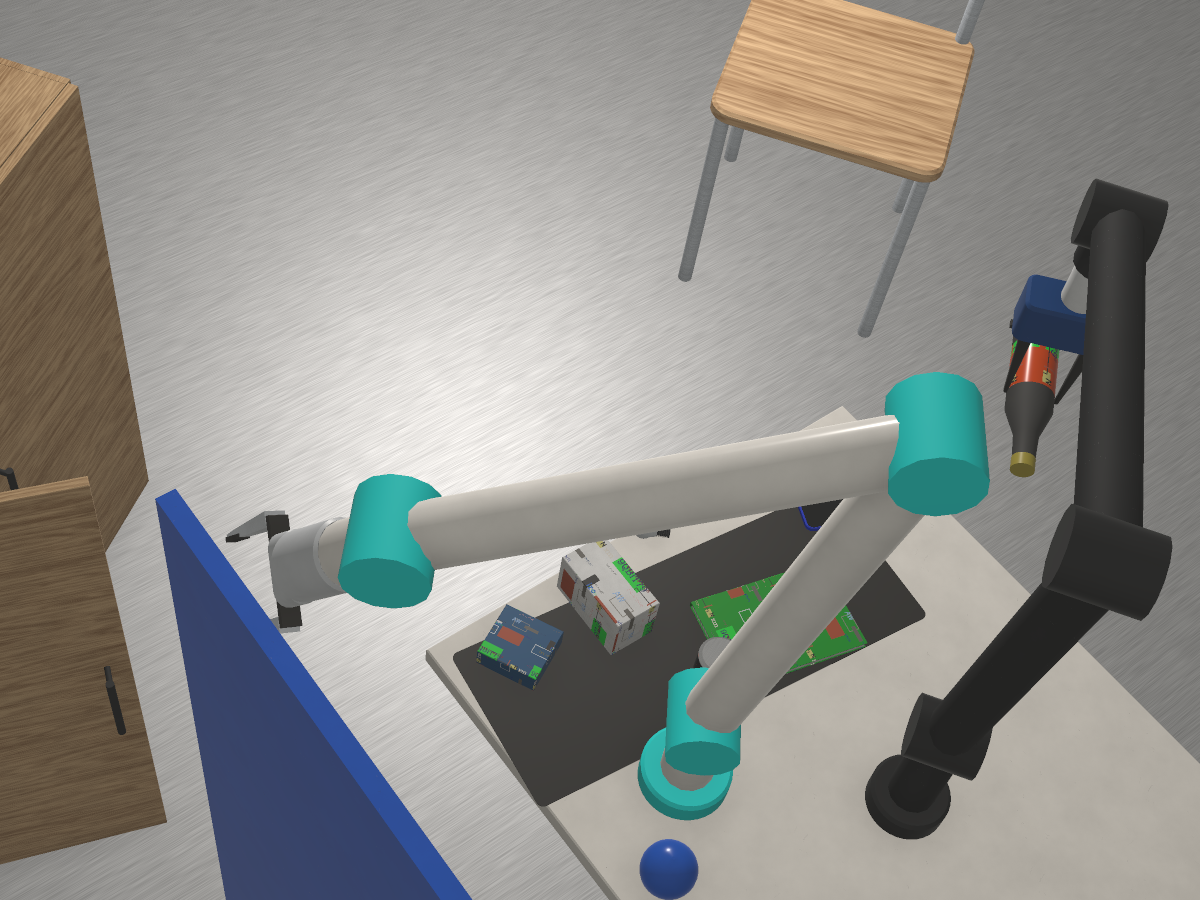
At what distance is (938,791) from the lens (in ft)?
6.110

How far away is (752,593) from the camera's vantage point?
2.083 meters

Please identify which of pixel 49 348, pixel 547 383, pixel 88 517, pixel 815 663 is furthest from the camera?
pixel 547 383

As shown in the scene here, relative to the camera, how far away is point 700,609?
2059 millimetres

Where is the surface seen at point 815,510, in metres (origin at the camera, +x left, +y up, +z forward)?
(-0.290, -0.081, 2.176)

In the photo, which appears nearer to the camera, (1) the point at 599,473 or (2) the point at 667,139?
(1) the point at 599,473

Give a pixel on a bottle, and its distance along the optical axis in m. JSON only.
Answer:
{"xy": [1030, 404], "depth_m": 2.012}

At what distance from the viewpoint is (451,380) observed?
3.067m

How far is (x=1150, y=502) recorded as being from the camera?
10.155 ft

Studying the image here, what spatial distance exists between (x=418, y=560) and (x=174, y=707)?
52.26 inches

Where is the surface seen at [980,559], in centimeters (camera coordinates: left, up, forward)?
(-51.1, -14.7, 217.2)

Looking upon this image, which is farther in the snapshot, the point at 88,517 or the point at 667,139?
the point at 667,139

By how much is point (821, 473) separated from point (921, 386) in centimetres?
11.2

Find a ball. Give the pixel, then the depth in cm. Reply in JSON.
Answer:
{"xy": [668, 869], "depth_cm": 179.2}

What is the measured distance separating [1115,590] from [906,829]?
0.684 metres

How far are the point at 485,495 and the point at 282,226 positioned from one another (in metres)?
1.953

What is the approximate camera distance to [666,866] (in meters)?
1.793

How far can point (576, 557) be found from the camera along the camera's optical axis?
2.011m

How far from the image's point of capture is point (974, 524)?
3.014 m
